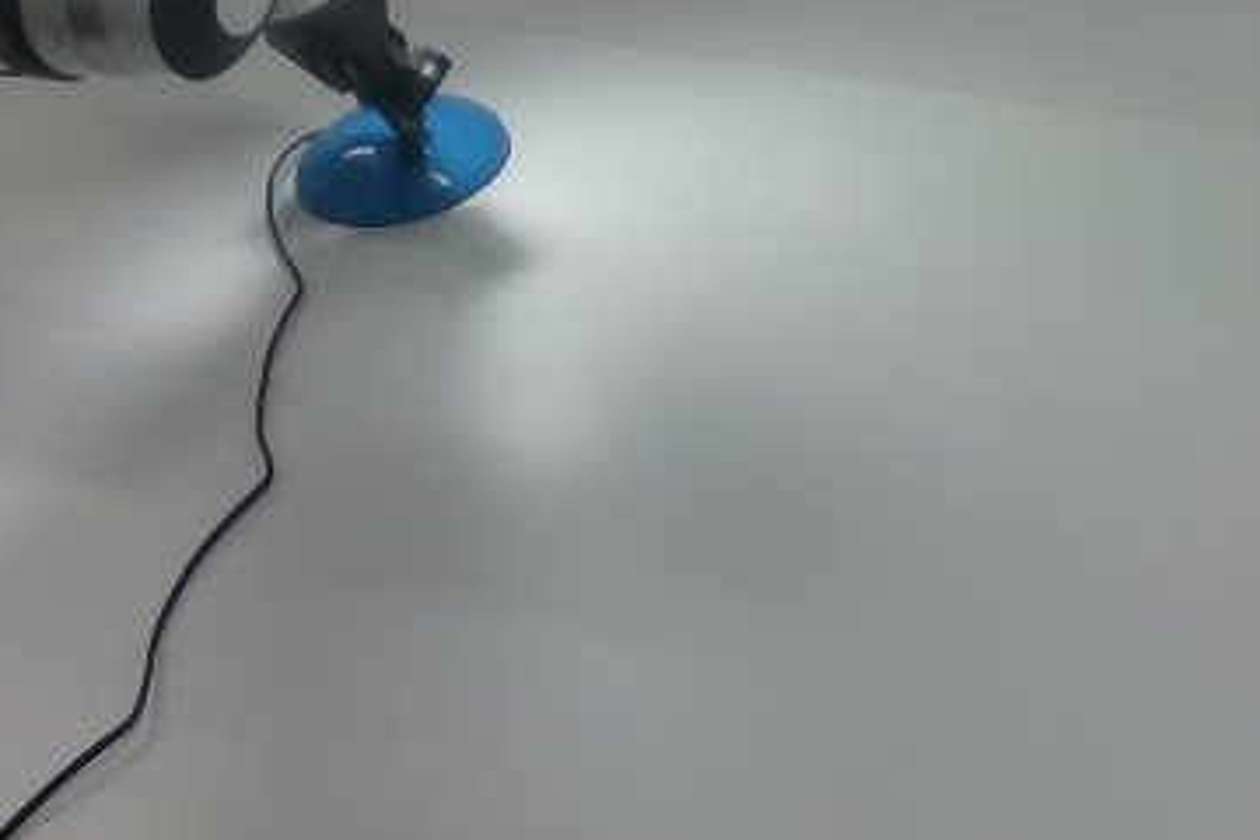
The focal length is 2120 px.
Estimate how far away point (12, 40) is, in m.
1.074
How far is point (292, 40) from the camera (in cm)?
122.0
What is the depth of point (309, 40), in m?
1.220
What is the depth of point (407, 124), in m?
1.352
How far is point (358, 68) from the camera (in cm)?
127.1
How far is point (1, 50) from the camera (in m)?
1.081
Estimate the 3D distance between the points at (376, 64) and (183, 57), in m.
0.213
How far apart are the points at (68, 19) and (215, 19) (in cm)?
7.2
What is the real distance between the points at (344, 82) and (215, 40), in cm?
23.6
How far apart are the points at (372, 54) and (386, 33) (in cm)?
1.5
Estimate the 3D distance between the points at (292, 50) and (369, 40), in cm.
4.4
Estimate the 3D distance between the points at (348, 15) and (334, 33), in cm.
1.3
